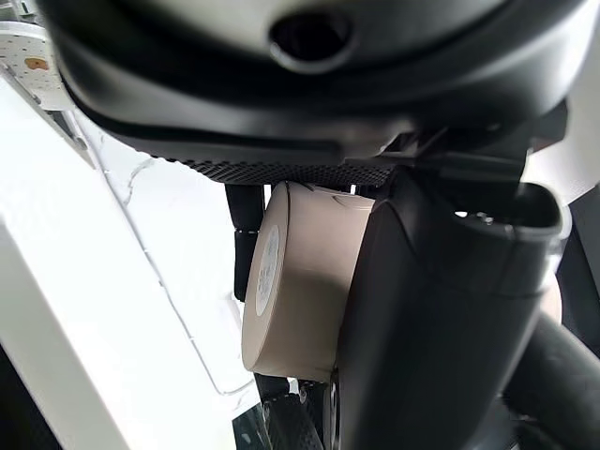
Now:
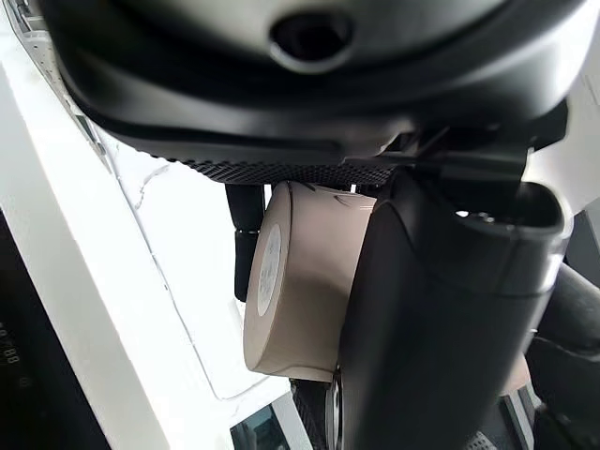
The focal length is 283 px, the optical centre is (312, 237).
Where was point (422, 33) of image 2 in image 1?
on the gripper
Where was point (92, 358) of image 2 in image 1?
[51, 389]
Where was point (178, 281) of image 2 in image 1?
[174, 278]
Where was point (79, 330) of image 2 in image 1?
[34, 360]
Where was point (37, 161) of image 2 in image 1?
out of view
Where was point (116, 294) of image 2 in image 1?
[76, 317]
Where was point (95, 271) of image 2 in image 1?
[48, 295]
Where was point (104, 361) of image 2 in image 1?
[64, 392]
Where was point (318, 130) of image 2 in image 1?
on the gripper
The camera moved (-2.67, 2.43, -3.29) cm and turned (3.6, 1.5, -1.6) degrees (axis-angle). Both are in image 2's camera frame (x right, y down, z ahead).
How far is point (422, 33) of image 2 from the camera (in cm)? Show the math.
Match in image 1: it moves with the camera, so can't triangulate
Depth by eye ≈ 4.0 cm
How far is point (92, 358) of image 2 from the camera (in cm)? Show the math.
Match in image 1: (51, 389)
Lens distortion: small
Without the rotation = (51, 389) rotated by (-3.6, -1.5, 1.6) degrees = (22, 409)
Parallax in x = 22 − 92 = -70 px
Pixels from centre = 22 − 312 = -290 px
Depth = (focal length × move right − pixels from centre × move ahead) ÷ parallax = (283 × (-2.67) − (-290) × (-3.29)) ÷ (-70) = (-755.61 − 954.1) ÷ (-70) = -1709.71 ÷ (-70) = 24.4 cm
